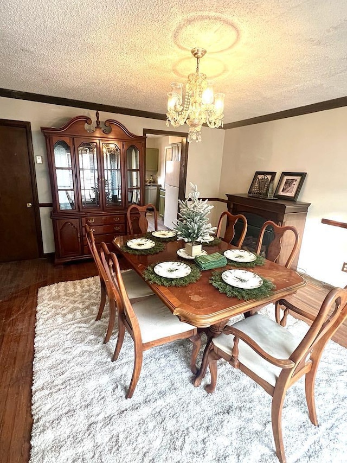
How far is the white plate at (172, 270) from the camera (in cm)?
162.5
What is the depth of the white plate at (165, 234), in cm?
247.7
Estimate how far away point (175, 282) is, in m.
1.512
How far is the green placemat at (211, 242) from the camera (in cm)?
229.1
